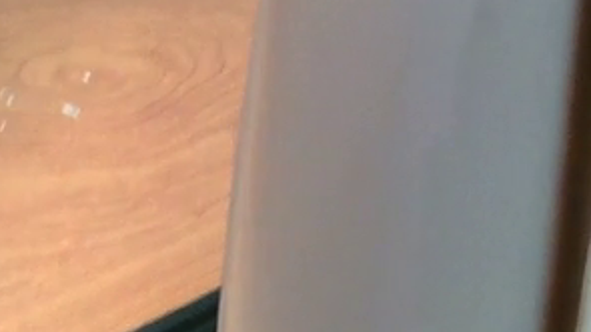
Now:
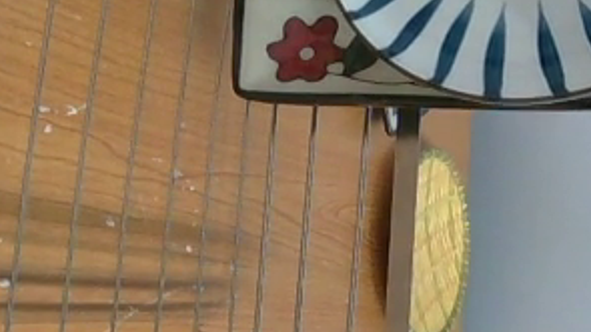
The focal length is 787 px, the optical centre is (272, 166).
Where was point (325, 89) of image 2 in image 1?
out of view
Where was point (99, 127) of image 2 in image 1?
out of view
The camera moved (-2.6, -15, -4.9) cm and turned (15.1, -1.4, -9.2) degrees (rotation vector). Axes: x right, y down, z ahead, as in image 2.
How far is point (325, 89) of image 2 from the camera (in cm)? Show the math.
In image 1: out of view, so can't triangulate
Depth by eye ≈ 41.2 cm
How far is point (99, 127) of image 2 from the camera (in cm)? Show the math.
In image 1: out of view, so can't triangulate
Depth by eye ≈ 38.3 cm
